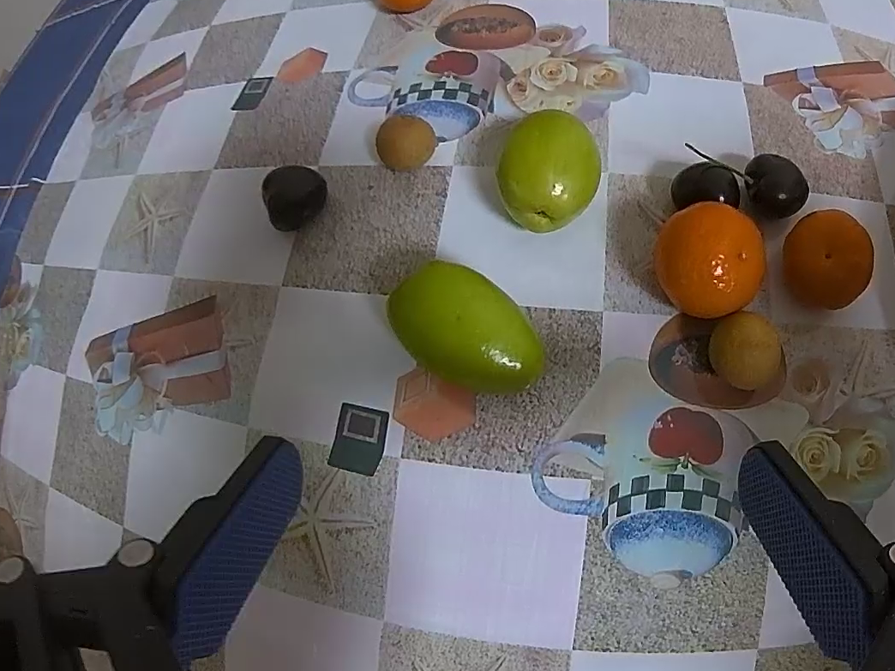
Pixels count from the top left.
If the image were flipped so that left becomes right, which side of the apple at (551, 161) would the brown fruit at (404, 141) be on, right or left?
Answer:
right
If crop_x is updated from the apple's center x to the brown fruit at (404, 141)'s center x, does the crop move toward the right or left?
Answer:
left
